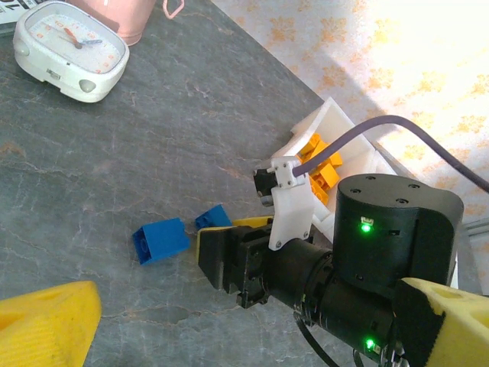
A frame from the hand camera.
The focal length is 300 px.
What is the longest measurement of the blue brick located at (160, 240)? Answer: 2 inches
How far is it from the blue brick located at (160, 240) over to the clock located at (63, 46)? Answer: 8 inches
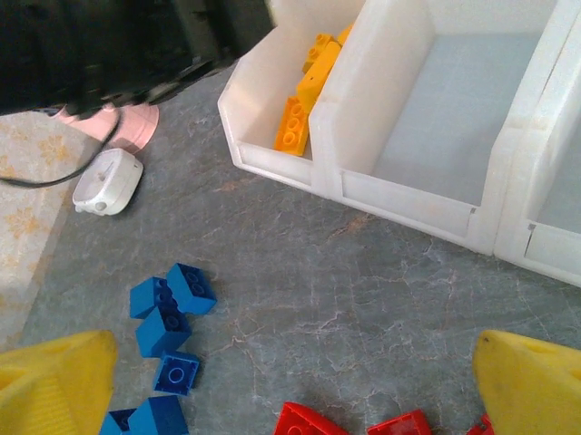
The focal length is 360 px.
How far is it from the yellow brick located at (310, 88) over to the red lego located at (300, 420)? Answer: 11 inches
